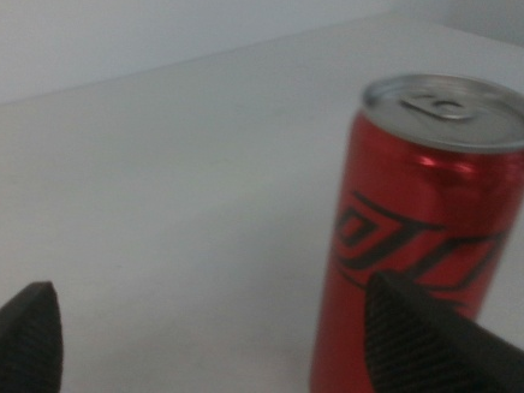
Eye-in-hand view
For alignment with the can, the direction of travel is right.
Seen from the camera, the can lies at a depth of 166 mm.
